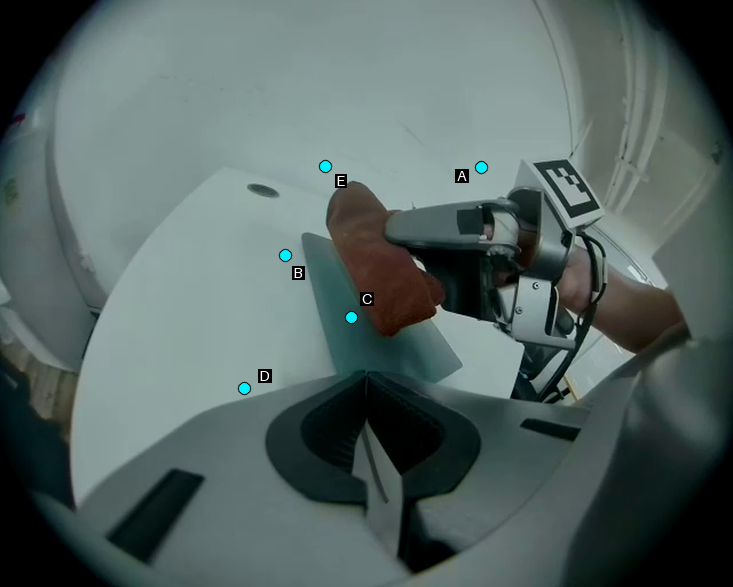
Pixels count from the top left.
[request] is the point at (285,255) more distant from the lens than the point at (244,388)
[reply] yes
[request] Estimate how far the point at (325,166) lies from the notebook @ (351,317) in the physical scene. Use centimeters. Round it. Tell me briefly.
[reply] The segment joining the notebook @ (351,317) and the point at (325,166) has a length of 46 cm.
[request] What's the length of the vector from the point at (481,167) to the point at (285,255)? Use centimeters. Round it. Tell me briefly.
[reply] Taking depth into account, the point at (481,167) and the point at (285,255) are 89 cm apart.
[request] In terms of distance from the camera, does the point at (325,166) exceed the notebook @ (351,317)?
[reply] yes
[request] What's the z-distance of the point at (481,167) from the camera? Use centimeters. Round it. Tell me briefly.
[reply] From the lens, the point at (481,167) is about 59 cm away.
